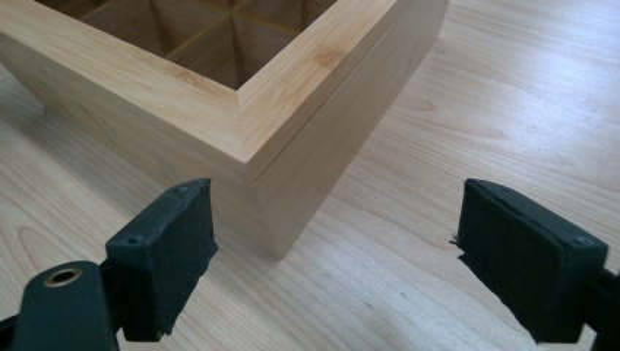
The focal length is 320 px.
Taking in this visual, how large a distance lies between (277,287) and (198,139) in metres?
0.088

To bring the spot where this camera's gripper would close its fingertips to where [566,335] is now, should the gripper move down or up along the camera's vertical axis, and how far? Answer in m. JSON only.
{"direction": "down", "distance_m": 0.027}

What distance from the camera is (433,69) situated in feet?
0.808

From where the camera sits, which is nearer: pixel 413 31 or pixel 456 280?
pixel 456 280

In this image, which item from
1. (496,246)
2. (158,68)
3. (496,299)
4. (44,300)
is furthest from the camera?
(496,299)

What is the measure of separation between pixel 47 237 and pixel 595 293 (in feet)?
0.792

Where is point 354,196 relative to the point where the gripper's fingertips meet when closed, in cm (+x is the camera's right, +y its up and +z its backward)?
(1.8, -0.6, -7.4)

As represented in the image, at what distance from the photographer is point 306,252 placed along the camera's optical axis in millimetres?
169

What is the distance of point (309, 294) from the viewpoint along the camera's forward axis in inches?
6.19

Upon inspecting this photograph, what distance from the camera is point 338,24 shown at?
140 millimetres

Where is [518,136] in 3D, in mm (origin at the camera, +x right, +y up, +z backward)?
(136, 25, -205)

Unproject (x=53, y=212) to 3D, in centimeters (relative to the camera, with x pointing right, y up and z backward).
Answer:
(-15.6, -2.3, -19.2)

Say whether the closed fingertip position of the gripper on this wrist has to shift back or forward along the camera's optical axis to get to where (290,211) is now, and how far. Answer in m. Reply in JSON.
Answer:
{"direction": "forward", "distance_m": 0.036}

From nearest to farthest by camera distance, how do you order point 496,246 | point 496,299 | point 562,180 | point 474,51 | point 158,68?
point 496,246
point 158,68
point 496,299
point 562,180
point 474,51

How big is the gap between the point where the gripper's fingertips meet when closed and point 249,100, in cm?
4.6

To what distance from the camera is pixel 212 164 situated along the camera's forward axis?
0.388 ft

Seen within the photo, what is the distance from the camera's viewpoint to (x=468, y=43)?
26.2 centimetres

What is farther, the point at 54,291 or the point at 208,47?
the point at 208,47

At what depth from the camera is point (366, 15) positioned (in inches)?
5.66

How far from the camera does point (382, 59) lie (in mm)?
168

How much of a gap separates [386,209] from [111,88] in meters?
0.145

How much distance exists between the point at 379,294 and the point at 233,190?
0.088 metres

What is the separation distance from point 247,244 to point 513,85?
0.719 ft

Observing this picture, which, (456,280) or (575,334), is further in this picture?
(456,280)

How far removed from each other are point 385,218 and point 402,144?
0.184 feet

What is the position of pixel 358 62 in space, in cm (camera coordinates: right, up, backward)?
(2.2, 5.1, -14.3)

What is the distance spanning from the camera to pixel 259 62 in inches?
7.08
